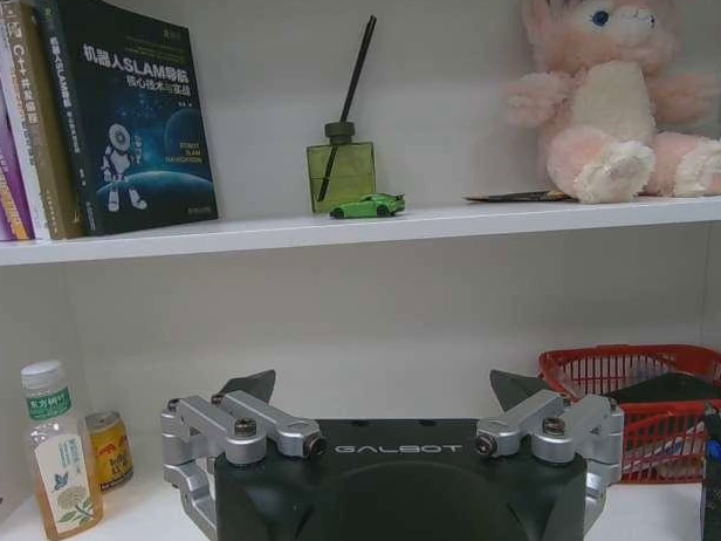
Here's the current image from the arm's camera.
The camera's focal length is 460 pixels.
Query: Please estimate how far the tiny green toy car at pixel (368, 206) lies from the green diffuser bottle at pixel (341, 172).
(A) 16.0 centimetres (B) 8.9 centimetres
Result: A
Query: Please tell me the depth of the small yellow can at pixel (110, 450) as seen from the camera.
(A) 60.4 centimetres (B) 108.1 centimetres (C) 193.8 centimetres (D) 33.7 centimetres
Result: A
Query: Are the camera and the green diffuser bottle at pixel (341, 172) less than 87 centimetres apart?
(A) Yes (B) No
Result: A
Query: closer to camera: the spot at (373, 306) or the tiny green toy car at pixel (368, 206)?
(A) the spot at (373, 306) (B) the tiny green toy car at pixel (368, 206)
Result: B
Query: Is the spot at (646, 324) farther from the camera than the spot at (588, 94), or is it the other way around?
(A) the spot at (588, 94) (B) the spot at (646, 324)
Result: B
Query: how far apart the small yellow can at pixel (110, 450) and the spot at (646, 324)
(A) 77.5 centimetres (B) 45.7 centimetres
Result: A
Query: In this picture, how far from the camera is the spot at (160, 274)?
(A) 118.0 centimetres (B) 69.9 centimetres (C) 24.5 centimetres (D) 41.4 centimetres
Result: B
